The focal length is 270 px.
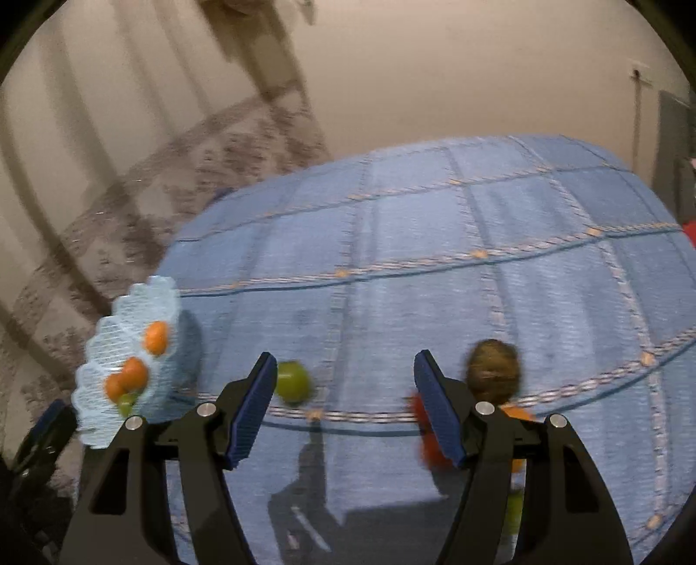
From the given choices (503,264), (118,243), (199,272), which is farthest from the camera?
(118,243)

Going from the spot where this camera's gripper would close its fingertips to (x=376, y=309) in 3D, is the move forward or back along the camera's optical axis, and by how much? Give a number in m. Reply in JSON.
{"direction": "forward", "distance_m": 0.083}

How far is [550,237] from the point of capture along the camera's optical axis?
0.624 ft

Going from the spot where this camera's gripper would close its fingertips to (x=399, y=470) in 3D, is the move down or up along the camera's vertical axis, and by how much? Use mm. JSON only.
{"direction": "down", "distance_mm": 73}

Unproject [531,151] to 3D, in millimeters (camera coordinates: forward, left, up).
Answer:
(284, -273, 199)

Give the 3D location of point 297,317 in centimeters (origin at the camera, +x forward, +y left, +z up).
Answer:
(23.3, 4.2, -2.6)

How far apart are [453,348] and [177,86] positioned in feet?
2.420

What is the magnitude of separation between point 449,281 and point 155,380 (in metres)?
0.246

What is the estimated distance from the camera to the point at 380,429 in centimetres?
15.2

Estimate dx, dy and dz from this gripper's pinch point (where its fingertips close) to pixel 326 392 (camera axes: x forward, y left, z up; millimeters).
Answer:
(51, 15, -38)

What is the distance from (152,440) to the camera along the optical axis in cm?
5.7

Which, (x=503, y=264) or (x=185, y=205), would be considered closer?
(x=503, y=264)

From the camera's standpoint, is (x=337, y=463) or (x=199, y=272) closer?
(x=337, y=463)

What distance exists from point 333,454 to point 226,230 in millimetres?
349

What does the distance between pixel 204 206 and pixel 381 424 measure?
2.074ft

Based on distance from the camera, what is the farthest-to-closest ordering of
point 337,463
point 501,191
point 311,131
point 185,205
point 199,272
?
point 311,131 → point 185,205 → point 199,272 → point 501,191 → point 337,463

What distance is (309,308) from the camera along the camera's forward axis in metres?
0.235

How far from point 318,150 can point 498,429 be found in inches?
44.81

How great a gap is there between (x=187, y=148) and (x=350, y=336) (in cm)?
59.2

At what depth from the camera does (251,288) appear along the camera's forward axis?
273 millimetres

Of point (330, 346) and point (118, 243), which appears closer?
point (330, 346)

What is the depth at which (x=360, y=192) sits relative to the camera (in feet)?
1.104

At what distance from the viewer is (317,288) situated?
0.247 m

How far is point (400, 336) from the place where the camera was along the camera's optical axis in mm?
191

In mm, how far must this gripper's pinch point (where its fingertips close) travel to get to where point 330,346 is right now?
77

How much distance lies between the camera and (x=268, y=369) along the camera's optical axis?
0.344ft

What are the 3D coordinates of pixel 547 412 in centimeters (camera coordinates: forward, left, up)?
(11.7, -12.5, -7.7)
